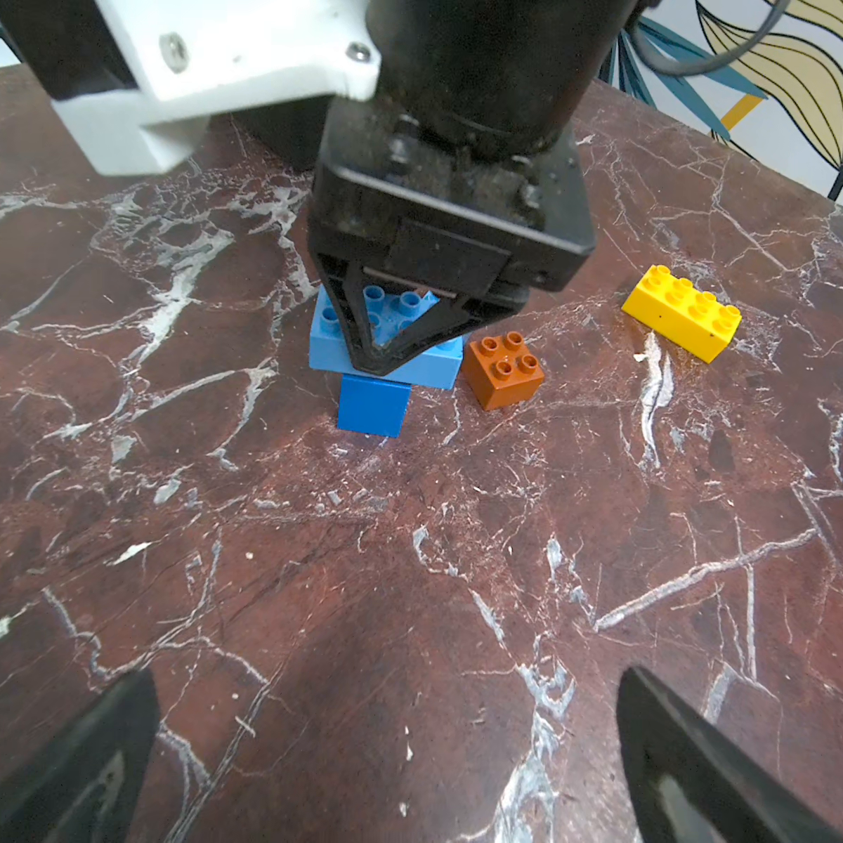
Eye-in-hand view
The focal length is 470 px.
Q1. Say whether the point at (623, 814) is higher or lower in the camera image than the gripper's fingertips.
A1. The point at (623, 814) is lower in the camera image.

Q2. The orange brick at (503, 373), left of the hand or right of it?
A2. Right for the orange brick at (503, 373).

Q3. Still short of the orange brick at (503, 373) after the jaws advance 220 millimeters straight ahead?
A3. nope

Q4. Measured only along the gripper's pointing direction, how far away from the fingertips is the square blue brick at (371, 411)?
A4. Approx. 14.3 centimeters.

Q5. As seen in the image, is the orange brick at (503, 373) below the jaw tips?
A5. Nope.

